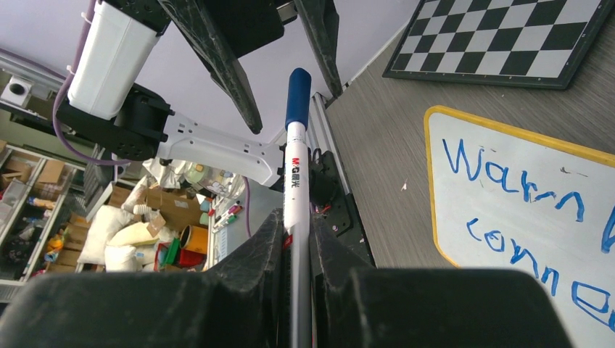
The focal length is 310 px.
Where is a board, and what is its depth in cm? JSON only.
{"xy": [509, 43], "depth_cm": 43.1}
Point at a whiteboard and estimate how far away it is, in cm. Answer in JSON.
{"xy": [523, 203], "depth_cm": 24.8}
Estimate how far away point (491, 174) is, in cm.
26.5
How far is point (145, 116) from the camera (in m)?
0.443
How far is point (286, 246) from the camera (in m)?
0.109
